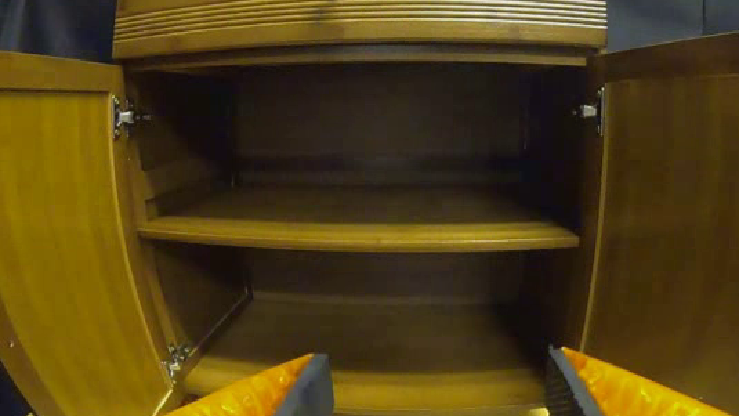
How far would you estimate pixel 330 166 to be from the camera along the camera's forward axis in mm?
835

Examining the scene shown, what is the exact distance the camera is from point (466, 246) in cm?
48.0

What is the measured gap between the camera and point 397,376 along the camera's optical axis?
26.22 inches

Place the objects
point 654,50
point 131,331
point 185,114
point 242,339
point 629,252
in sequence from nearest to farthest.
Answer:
point 654,50, point 629,252, point 131,331, point 185,114, point 242,339

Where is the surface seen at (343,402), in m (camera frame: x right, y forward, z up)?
(-0.048, 0.606, -0.331)

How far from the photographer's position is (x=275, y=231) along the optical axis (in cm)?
53.2

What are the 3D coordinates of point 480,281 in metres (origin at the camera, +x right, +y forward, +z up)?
(0.224, 0.885, -0.176)

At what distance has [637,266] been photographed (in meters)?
0.363

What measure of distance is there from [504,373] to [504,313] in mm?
217

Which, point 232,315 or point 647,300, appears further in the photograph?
point 232,315

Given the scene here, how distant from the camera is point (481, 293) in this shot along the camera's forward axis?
0.893m

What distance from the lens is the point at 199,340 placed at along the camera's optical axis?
2.195 ft

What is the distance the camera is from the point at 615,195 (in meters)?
0.399

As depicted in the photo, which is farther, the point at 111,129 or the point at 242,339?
the point at 242,339

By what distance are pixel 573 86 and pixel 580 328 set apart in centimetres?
33.9

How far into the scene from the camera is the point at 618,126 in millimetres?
379

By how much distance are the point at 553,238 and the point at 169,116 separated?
0.539m

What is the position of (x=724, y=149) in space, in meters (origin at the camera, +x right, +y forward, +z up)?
(0.243, 0.231, 0.039)

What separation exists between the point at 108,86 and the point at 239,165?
0.425m

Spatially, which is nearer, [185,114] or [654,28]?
[185,114]

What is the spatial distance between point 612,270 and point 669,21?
99.6cm

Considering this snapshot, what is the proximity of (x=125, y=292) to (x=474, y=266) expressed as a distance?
64.8cm

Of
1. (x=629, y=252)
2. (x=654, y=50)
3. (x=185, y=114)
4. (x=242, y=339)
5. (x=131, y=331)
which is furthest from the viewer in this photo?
(x=242, y=339)
